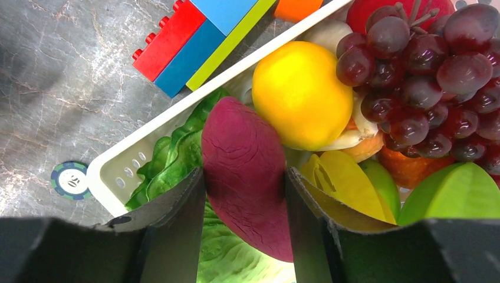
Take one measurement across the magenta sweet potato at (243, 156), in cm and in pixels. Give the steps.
Physical span ≈ 7.7 cm
Endpoints: (239, 102), (250, 244)
Span in pixels = √((250 - 239)² + (244 - 102)²) = 142 px
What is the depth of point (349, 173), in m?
0.176
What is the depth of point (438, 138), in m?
0.163
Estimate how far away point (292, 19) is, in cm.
20.6
